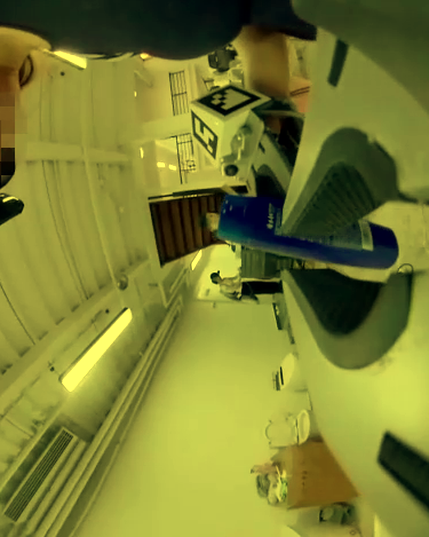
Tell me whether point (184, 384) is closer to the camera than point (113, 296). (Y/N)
N.
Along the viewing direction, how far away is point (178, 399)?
7.0 feet.
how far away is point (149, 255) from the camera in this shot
8.8 feet.
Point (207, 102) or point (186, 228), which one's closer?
Point (207, 102).
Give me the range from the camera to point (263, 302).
13.3 feet.
